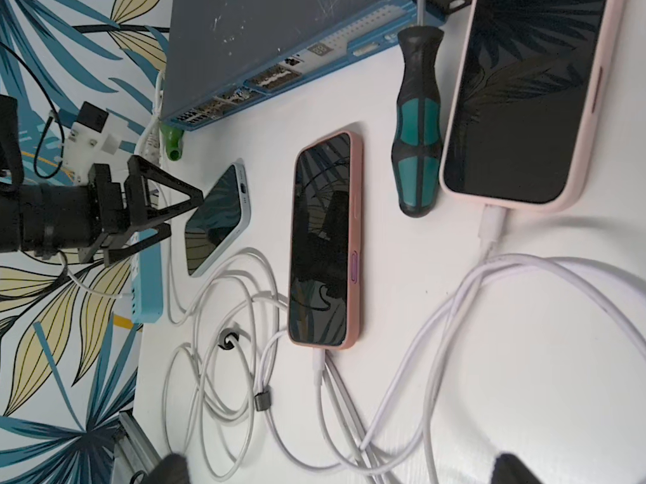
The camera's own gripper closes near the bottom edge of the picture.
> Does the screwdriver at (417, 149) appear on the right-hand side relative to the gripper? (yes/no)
Yes.
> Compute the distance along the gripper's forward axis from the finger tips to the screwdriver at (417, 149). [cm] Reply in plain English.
The along-axis distance from the fingertips to the screwdriver at (417, 149) works out to 17 cm.
